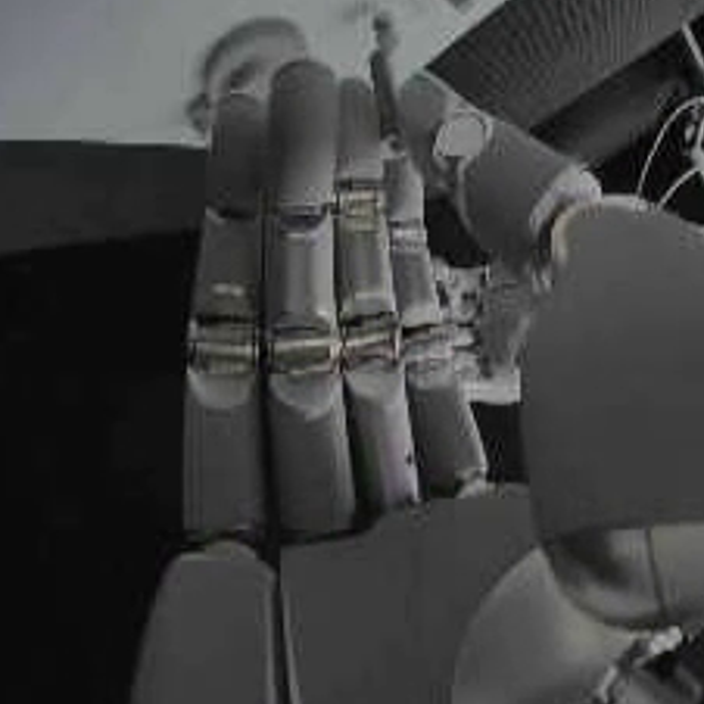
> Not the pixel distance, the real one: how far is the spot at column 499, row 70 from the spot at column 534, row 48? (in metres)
0.043 m
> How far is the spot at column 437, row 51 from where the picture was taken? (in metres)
0.293 m
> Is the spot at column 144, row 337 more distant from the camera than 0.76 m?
no
